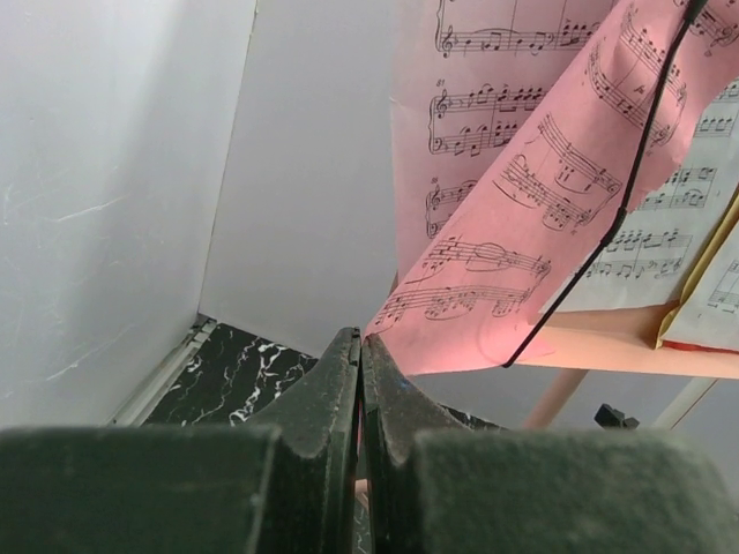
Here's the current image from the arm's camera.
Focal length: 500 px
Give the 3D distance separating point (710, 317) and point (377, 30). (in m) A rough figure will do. 0.52m
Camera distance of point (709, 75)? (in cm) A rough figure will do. 24cm
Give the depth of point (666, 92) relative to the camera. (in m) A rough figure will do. 0.23m
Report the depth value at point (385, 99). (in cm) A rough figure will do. 69cm
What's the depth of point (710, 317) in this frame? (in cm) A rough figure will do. 32cm
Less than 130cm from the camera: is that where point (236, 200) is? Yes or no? yes
